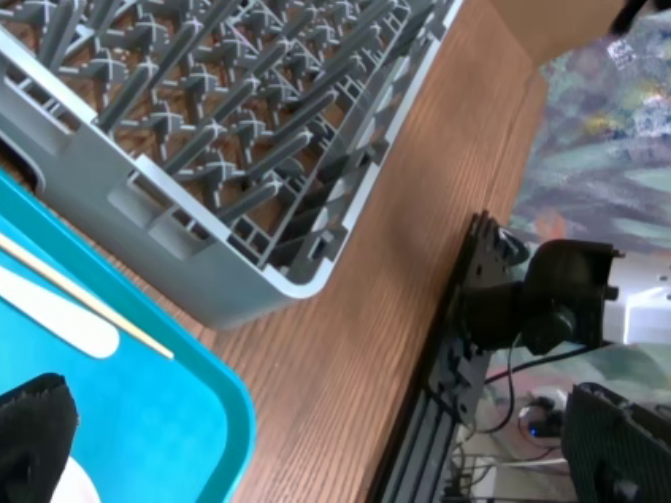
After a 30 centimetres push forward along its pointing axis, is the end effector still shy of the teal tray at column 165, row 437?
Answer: no
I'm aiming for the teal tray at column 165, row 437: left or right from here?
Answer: Confirmed: left.
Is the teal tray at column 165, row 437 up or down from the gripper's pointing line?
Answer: Shift down.
